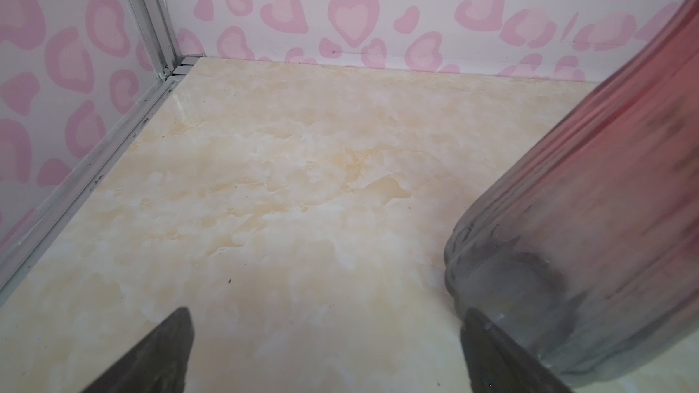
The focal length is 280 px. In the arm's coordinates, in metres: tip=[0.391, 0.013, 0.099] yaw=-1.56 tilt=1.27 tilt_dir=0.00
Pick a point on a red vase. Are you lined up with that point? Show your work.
Red vase: pixel (607, 183)
Going straight down, the gripper lands at: (316, 386)
Error right in the image ≈ 0.101 m
Error up in the image ≈ 0.034 m
Image right, in the arm's axes = (cos(yaw), sin(yaw)) = (cos(-1.56), sin(-1.56)) = (0.011, -1.000)
Image up, in the arm's axes = (-sin(yaw), cos(yaw)) = (1.000, 0.011)
Move = error right · image right + error up · image up = 0.101 · (0.011, -1.000) + 0.034 · (1.000, 0.011) = (0.035, -0.101) m
Goal = tip + move = (0.391, 0.013) + (0.035, -0.101) = (0.426, -0.088) m
Distance to move = √(0.035² + (-0.101)²) = 0.107 m
Lined up (within 0.02 m)? 0.107 ≥ 0.02, so no
